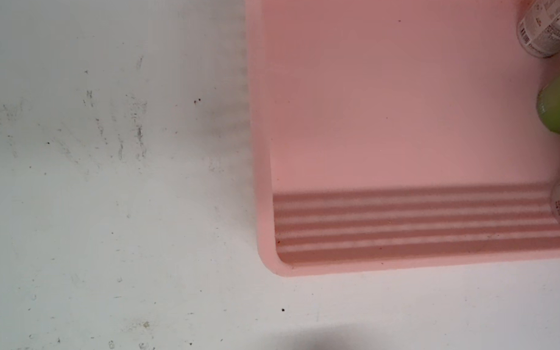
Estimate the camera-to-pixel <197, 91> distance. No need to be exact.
0.35 m.

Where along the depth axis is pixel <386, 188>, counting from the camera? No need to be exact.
0.35 m.

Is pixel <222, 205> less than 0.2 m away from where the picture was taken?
No.

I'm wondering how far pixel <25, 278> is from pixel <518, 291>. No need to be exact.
0.39 m.

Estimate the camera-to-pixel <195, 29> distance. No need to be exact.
0.37 m.

